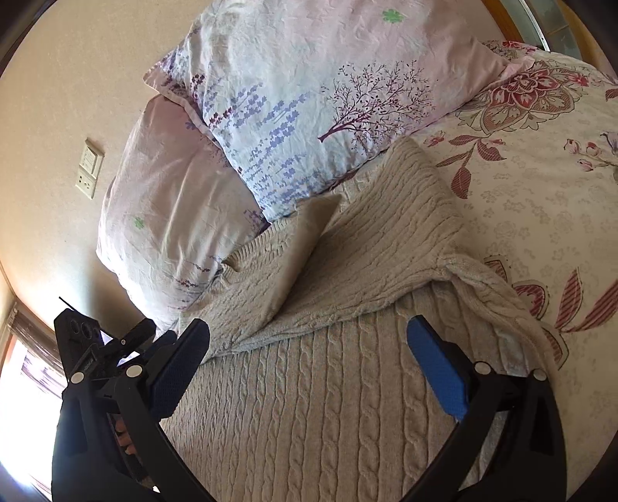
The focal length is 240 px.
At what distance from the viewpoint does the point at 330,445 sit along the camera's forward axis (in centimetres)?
9.9

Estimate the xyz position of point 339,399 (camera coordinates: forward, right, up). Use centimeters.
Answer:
(11.8, 1.8, -8.5)

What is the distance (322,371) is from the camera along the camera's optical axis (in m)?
0.139

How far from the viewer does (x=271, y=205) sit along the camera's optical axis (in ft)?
1.016

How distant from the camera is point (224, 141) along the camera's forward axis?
28.6 centimetres

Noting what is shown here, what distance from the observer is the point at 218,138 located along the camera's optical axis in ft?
0.954

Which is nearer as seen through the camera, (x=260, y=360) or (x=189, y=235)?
(x=260, y=360)

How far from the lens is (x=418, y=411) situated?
3.30 inches

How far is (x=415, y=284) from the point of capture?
0.120 m

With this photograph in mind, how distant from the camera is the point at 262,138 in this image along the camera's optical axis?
0.851 feet

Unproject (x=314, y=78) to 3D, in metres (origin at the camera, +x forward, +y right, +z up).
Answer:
(0.199, 0.006, 0.179)

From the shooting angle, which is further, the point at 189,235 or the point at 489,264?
the point at 189,235

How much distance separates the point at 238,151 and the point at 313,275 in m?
0.200

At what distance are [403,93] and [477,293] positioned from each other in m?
0.195

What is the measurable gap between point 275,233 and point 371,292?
0.714 ft

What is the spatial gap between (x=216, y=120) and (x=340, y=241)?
0.792 feet

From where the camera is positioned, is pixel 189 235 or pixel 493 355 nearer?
pixel 493 355
